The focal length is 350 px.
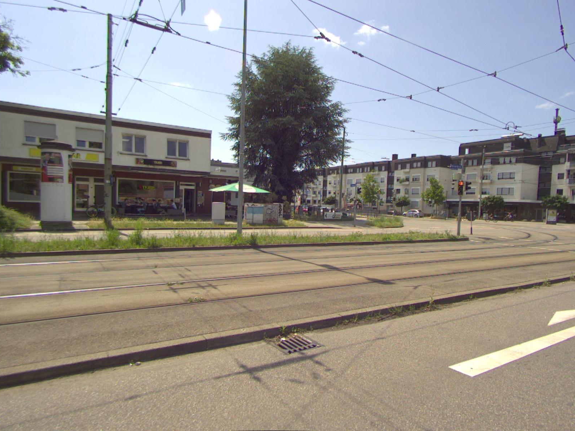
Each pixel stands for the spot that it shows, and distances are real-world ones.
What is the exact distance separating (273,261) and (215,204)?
15422 mm

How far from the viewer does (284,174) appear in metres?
39.6

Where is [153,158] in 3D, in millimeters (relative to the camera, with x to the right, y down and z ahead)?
(-10112, -4141, 26357)

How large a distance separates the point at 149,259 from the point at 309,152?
31475 mm

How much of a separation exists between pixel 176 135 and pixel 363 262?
871 inches

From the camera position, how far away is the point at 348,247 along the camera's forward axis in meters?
12.1

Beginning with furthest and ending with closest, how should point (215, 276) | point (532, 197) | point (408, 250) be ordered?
point (532, 197)
point (408, 250)
point (215, 276)

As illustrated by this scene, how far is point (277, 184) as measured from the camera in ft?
121

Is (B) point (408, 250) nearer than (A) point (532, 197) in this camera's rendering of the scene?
Yes

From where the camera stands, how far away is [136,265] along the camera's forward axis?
7547mm

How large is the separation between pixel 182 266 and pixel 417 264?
19.4ft

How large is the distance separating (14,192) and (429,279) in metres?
27.2

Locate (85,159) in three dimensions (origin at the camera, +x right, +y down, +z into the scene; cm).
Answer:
(-1403, -371, 2402)

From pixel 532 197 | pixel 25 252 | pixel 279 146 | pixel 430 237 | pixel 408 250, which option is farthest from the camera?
pixel 532 197

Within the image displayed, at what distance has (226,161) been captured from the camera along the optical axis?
173ft

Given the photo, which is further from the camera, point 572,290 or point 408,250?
point 408,250

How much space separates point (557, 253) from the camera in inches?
512

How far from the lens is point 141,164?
26026 mm

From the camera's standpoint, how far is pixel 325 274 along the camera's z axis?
24.3 ft

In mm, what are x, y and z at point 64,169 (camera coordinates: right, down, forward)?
(-11401, -2252, 17631)

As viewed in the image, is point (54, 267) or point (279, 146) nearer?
point (54, 267)

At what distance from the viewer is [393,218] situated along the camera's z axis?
34.5 meters

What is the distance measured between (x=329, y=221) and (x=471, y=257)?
1765 centimetres
